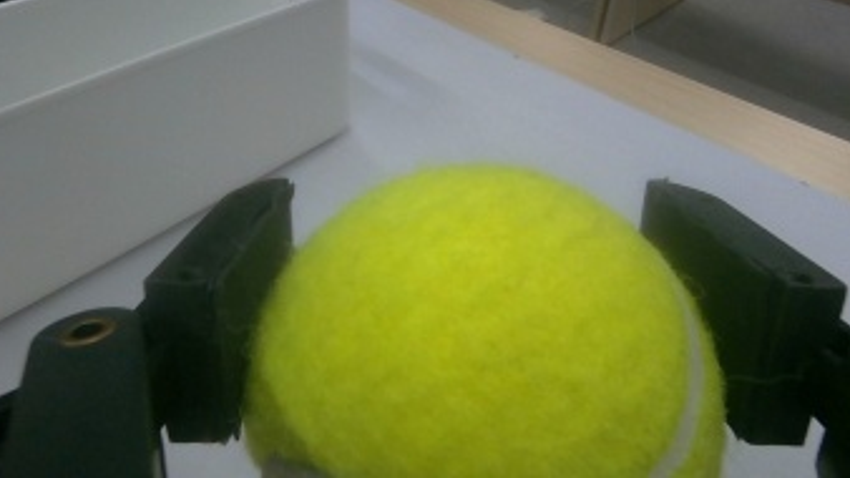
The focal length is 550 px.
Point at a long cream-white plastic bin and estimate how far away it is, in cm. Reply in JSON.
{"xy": [94, 101], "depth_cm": 21.1}
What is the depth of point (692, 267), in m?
0.085
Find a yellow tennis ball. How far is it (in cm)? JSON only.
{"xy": [481, 343], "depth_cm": 6.5}
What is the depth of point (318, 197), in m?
0.295
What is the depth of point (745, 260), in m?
0.074
